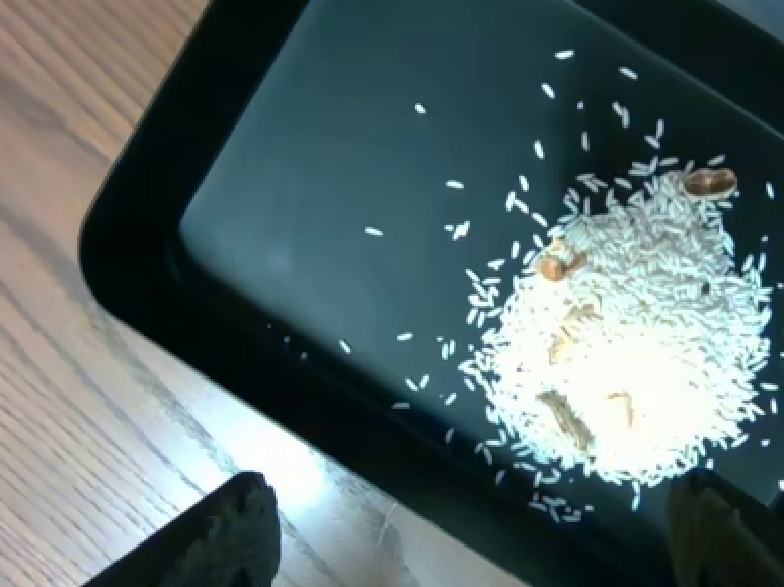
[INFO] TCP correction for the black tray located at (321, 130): Left 0.054 m, then up 0.011 m.
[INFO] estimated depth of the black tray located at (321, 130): 0.247 m.
